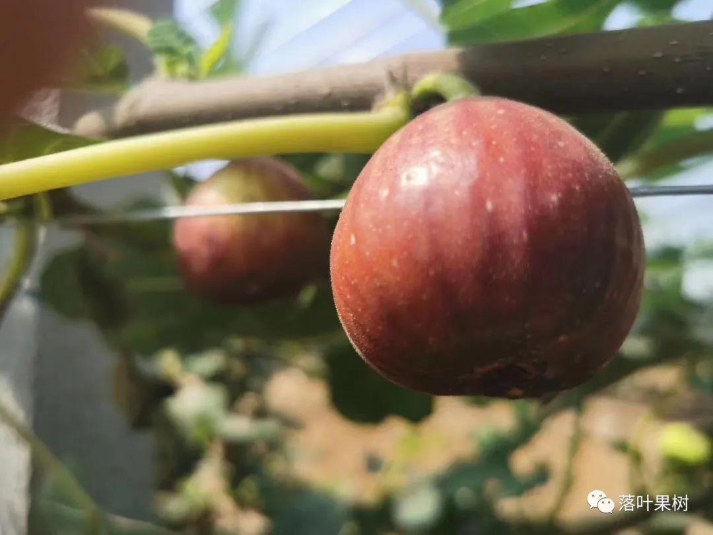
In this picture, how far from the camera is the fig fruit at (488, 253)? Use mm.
About 180 millimetres
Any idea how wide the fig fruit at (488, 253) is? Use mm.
About 52 millimetres
